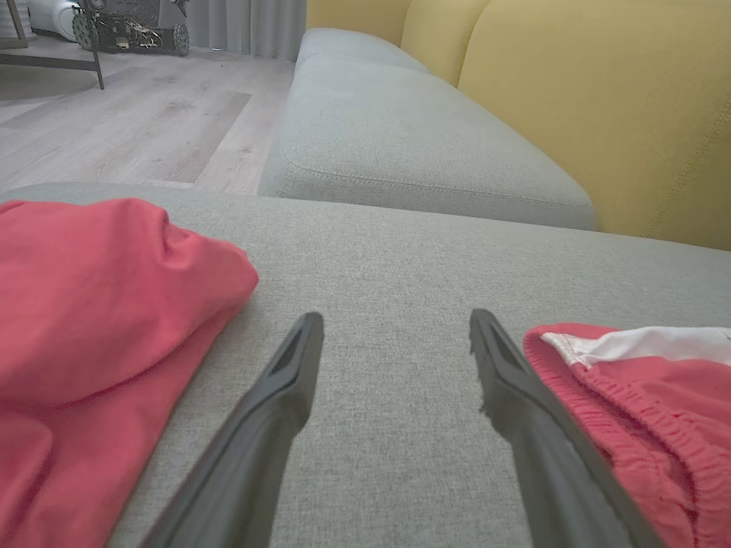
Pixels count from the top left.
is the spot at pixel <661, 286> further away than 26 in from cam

no

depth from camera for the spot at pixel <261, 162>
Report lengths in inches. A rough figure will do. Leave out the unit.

54

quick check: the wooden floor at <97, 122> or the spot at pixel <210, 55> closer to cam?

wooden floor at <97, 122>

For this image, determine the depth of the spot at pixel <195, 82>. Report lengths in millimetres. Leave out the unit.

2176

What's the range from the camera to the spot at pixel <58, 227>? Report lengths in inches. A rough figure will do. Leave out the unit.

6

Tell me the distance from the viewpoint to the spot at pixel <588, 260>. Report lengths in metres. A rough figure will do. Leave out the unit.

0.33

